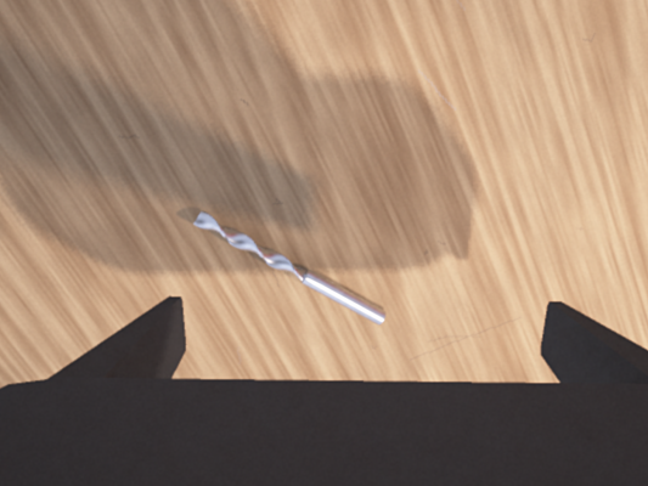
Query: Can you tell how far pixel (274, 100) is from the camera?
a: 4 inches b: 1 inch c: 7 inches d: 2 inches
Result: c
Query: Quick one: pixel (423, 261) nearer the lens than pixel (309, 54)?
a: Yes b: No
Result: b
Query: What's the distance to pixel (282, 300) from the camera position?
a: 5 inches b: 3 inches c: 7 inches
Result: c
Query: Let me know the depth of pixel (368, 109).
a: 4 inches b: 19 inches c: 7 inches d: 11 inches
Result: c
Query: Camera-to-pixel (165, 122) range?
a: 12 inches b: 7 inches
Result: b
Query: What's the distance from my viewpoint to pixel (489, 143)?
a: 7 inches b: 4 inches
Result: a
